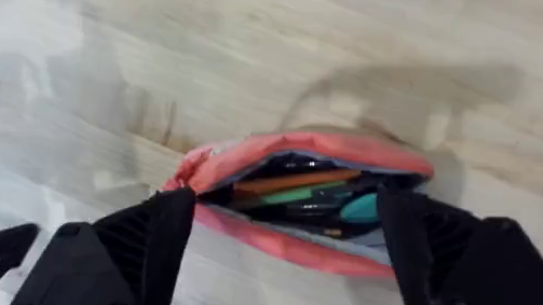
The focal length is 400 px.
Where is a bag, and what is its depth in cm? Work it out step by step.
Position in the image: (253, 163)
Endpoints: (272, 254), (315, 131)
Apparent size = √((315 - 272)² + (254 - 131)²) = 130 px
Real size ≈ 10.1 cm
Depth = focal length · real size / apparent size = 400 · 10.1 / 130 = 31.1 cm
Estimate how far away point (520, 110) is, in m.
0.34
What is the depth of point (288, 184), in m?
0.34
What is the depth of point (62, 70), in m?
0.40
